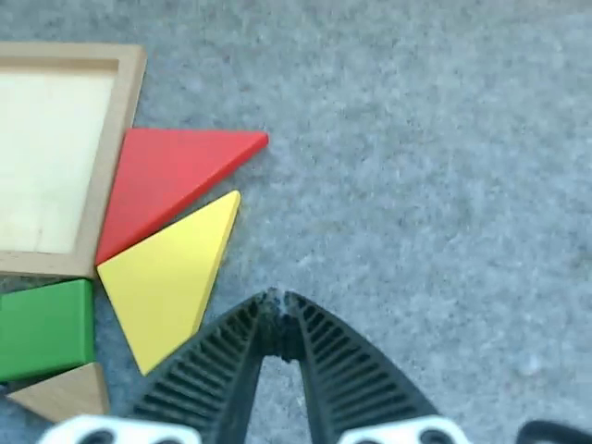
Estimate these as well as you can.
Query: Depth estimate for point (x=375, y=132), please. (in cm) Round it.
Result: 21 centimetres
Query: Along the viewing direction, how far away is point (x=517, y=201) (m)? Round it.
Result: 0.19 metres
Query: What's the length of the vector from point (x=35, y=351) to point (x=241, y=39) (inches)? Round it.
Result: 7 inches
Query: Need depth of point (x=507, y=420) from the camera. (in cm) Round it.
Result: 16 centimetres
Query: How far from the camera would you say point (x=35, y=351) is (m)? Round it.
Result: 0.16 metres
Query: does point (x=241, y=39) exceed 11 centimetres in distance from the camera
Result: yep
